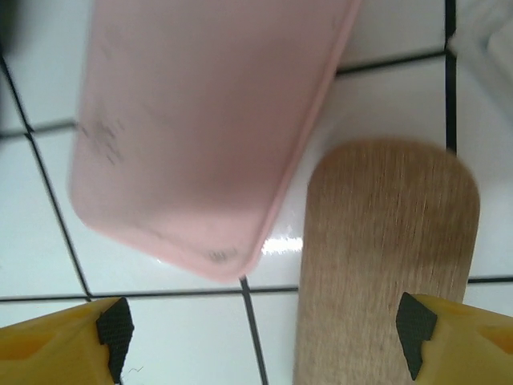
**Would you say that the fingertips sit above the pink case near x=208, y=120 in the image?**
no

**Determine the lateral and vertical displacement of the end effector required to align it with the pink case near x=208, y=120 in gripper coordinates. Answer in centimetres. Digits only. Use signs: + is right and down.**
(-2, -4)

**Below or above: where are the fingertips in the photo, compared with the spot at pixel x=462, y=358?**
above

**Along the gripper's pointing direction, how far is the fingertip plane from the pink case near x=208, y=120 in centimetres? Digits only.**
6

